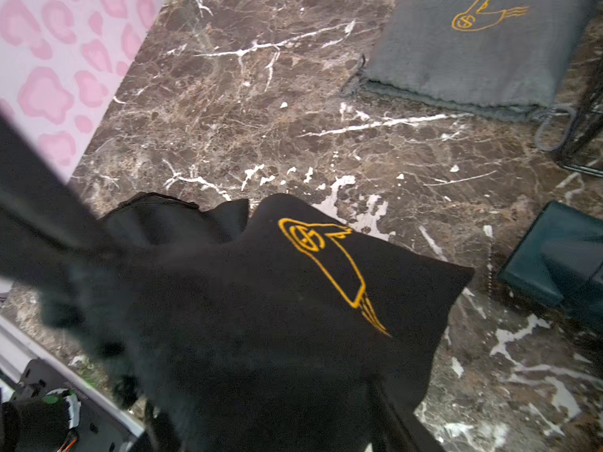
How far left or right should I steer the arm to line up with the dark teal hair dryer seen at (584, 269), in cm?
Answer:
20.5 cm to the right
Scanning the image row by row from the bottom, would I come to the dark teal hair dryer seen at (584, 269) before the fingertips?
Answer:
no
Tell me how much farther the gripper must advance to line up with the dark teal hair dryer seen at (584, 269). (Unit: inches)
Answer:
3.6 in
